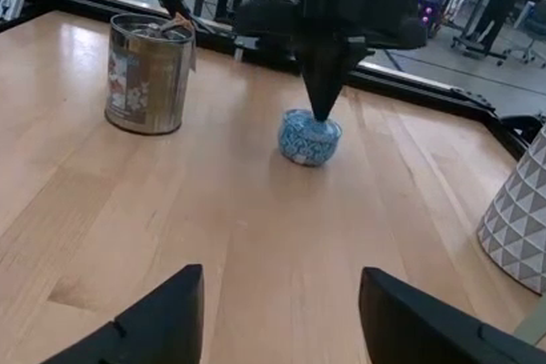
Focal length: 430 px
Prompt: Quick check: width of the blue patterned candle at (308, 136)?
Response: 5.9 centimeters.

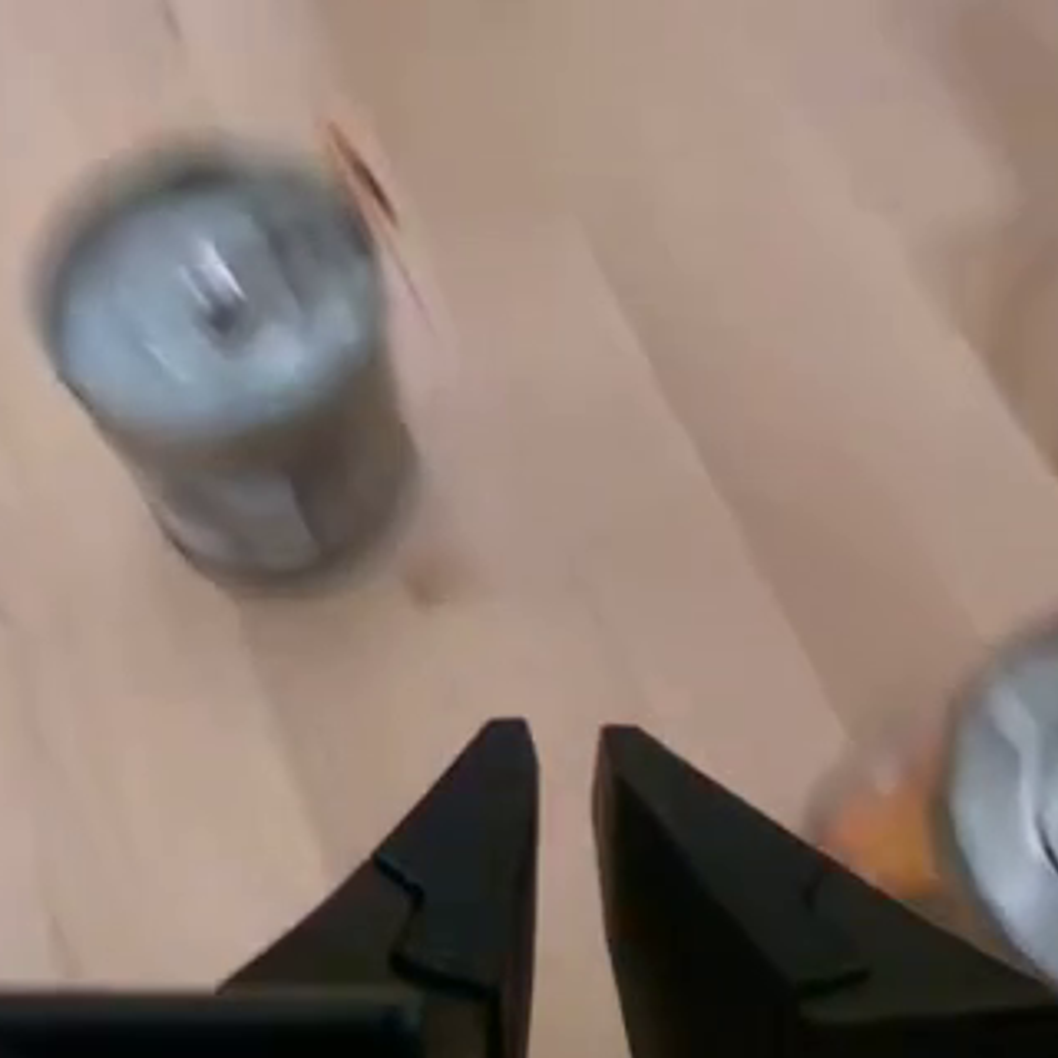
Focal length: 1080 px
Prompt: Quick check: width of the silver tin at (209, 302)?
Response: 6.9 centimeters.

